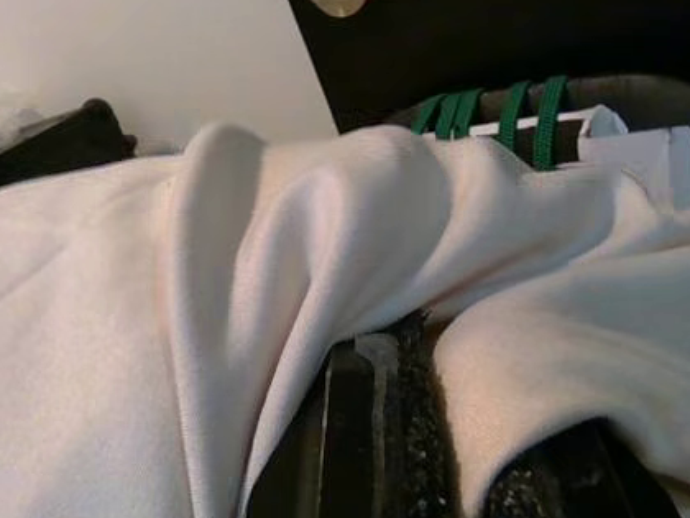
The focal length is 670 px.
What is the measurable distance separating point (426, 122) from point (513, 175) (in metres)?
0.49

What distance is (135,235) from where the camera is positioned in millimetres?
116

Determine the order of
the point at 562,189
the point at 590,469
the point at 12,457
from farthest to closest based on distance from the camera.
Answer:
the point at 562,189 → the point at 12,457 → the point at 590,469

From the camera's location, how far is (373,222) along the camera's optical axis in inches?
3.79

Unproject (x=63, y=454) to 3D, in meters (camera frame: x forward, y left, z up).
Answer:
(0.080, 0.034, -0.024)

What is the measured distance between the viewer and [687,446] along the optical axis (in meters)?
0.08

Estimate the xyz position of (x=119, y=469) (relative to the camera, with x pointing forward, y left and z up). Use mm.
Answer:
(75, 26, -24)

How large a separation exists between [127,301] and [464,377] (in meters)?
0.05

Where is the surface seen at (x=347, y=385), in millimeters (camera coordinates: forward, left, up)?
(73, 0, -14)

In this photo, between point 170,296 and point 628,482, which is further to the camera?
point 170,296

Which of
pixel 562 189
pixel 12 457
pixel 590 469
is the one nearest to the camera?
pixel 590 469

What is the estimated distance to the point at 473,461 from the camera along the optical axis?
6.2cm

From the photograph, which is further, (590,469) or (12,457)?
(12,457)

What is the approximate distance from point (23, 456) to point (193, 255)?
34 millimetres

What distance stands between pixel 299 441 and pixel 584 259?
2.44 inches

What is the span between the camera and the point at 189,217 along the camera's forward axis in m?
0.10

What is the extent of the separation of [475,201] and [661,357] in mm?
37

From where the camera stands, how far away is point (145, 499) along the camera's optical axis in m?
0.07

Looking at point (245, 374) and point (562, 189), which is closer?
point (245, 374)

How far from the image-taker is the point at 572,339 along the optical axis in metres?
0.08

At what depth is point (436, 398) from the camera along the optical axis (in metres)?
0.07

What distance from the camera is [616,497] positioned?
0.196ft

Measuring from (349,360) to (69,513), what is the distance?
3.6 centimetres
